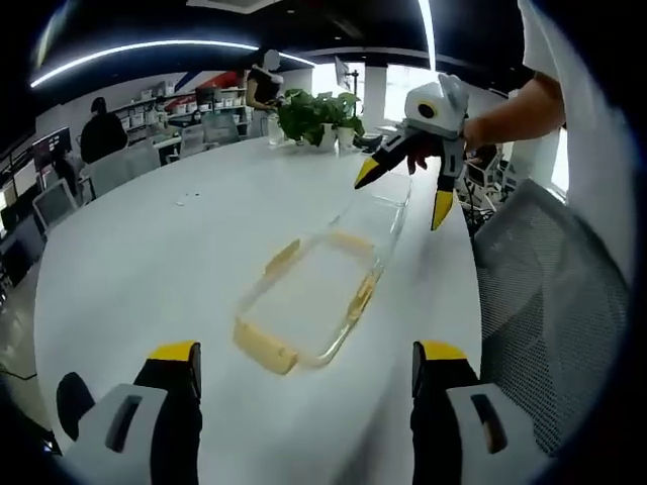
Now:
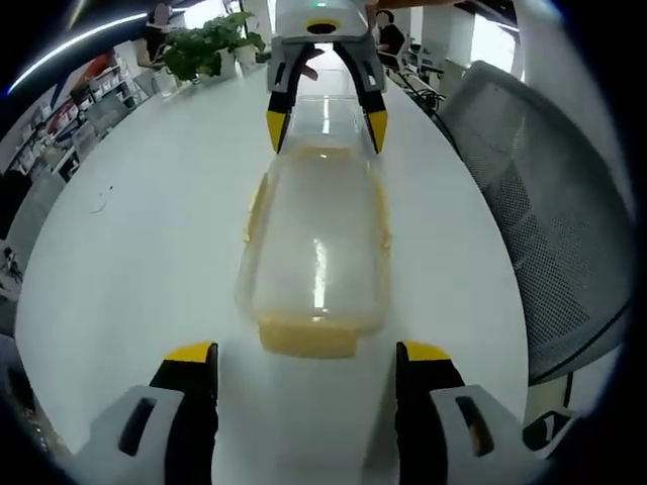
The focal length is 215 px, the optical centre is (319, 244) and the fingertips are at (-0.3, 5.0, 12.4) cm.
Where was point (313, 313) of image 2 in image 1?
[276, 333]
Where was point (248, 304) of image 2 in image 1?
[240, 311]
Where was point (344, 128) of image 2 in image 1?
[382, 228]
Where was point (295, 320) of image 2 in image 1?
[261, 331]
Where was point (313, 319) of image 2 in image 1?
[273, 336]
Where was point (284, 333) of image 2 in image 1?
[249, 336]
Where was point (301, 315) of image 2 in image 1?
[267, 330]
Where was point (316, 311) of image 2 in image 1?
[278, 333]
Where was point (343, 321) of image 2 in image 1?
[291, 347]
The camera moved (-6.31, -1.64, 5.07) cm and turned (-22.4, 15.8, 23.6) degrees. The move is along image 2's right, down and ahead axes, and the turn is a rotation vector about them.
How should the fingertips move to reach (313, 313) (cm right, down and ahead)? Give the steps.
In image 1: (276, 333)
Lens distortion: small
Corrected for the turn = (276, 333) rotated by (22.4, -15.8, -23.6) degrees = (241, 270)
Parallax in x = 241 - 313 = -72 px
Pixels from centre = 241 - 319 = -78 px
Depth = (focal length * move right - pixels from centre * move ahead) / parallax = (215 * (-6.31) - (-78) * 5.07) / (-72) = (-1356.65 - (-395.46)) / (-72) = -961.19 / (-72) = 13.3 cm
Right of the camera = (x - centre x) * depth / focal length = (313 - 319) * 13.3 / 215 = -0.4 cm
Down from the camera = (y - centre y) * depth / focal length = (313 - 244) * 13.3 / 215 = 4.3 cm
From the fingertips = (right, down, depth) - fingertips = (-0.4, 4.3, 13.3) - (-0.3, 5.0, 12.4) = (-0.1, -0.7, 0.9) cm
Would the fingertips close on that exact spot? maybe
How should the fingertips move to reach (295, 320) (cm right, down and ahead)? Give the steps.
In image 1: (261, 331)
Lens distortion: small
Corrected for the turn = (261, 331) rotated by (22.4, -15.8, -23.6) degrees = (226, 276)
Parallax in x = 226 - 295 = -69 px
Pixels from centre = 226 - 319 = -93 px
Depth = (focal length * move right - pixels from centre * move ahead) / parallax = (215 * (-6.31) - (-93) * 5.07) / (-69) = (-1356.65 - (-471.51)) / (-69) = -885.14 / (-69) = 12.8 cm
Right of the camera ≈ -1.5 cm
Down from the camera ≈ 4.8 cm
From the fingertips = (right, down, depth) - fingertips = (-1.5, 4.8, 12.8) - (-0.3, 5.0, 12.4) = (-1.2, -0.2, 0.4) cm
Would the fingertips close on that exact spot? yes
